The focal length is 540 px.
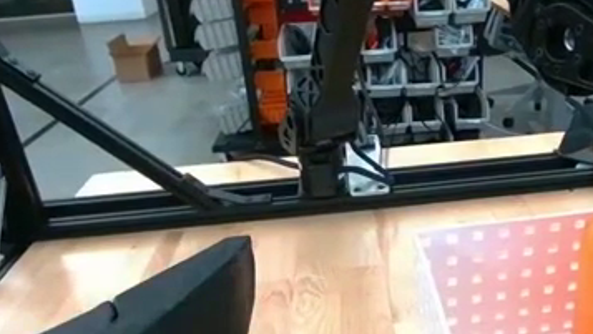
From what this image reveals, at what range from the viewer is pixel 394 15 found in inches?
83.77

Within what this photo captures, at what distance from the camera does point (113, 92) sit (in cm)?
424.5

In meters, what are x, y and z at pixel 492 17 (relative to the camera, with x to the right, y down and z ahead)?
(1.087, -0.832, 2.855)

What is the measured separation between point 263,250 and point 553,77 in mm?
434

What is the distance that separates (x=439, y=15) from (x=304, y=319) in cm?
181.0

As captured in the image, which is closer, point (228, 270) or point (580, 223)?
point (228, 270)

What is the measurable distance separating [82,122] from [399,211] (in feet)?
1.25

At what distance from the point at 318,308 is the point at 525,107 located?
2.85 meters

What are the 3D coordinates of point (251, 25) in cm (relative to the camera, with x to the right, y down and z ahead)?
(-20.4, -67.9, 264.7)

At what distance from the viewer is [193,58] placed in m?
4.11

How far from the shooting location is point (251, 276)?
0.11 m

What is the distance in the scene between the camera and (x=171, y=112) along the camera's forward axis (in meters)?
3.64

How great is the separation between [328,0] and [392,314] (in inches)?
11.71

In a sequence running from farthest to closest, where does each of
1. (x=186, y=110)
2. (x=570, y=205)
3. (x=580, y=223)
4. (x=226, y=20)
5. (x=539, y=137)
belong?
(x=186, y=110) > (x=226, y=20) > (x=539, y=137) > (x=570, y=205) > (x=580, y=223)

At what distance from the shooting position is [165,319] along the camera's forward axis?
2.94 inches

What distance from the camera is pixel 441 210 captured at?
0.65 m

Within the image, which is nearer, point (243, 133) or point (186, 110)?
point (243, 133)

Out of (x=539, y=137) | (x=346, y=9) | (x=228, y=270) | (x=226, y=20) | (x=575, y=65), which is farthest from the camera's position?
(x=226, y=20)

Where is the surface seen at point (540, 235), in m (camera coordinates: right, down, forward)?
(0.190, 0.053, 0.396)

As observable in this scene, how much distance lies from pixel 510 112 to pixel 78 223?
271.6cm

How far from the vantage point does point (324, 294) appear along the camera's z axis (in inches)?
21.18

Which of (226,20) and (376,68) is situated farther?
(226,20)

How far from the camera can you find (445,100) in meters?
2.25
